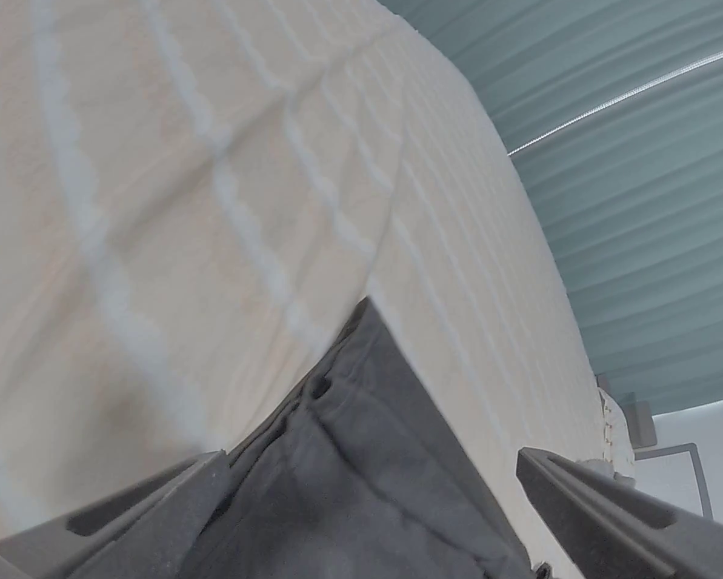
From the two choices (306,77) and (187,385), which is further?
(306,77)

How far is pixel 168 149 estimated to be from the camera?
13.8cm

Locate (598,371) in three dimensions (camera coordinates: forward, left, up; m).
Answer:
(1.528, -1.389, -0.472)

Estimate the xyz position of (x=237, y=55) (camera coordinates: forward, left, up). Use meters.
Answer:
(0.195, 0.092, 0.175)

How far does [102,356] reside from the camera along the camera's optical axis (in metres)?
0.10

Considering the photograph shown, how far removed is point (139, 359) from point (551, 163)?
66.74 inches

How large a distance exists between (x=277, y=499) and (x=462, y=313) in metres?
0.26

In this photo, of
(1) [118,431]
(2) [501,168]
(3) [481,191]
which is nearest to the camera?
(1) [118,431]

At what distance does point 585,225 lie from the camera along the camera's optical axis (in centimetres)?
132.8

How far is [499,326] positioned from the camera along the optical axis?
39.5 cm

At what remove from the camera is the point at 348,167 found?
249mm

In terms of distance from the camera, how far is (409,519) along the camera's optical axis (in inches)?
6.57

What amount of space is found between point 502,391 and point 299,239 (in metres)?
0.30

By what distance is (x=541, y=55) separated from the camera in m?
1.17

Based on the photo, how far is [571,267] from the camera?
1427mm

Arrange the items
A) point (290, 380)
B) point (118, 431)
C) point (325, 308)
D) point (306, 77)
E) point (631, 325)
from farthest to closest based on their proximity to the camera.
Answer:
point (631, 325) → point (306, 77) → point (325, 308) → point (290, 380) → point (118, 431)

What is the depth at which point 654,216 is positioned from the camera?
1130 millimetres

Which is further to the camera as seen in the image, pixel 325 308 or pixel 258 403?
pixel 325 308

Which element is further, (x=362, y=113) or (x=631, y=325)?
(x=631, y=325)

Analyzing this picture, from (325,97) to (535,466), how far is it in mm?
302

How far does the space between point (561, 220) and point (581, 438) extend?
3.661 feet

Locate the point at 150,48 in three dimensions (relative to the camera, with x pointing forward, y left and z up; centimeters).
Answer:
(14.1, 12.8, 14.7)

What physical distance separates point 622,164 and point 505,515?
1605 mm
